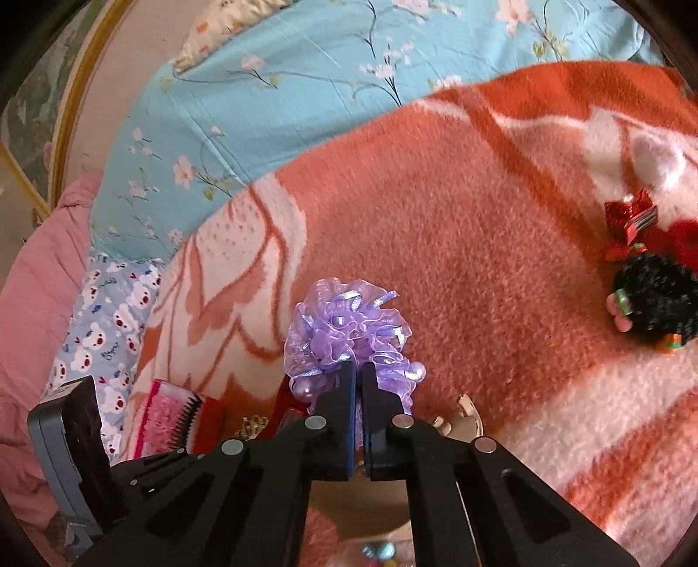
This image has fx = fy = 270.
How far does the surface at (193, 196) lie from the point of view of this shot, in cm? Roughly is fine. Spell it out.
forty-one centimetres
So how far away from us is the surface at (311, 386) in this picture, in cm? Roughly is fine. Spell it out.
thirteen centimetres
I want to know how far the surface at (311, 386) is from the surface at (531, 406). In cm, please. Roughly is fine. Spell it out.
eleven centimetres
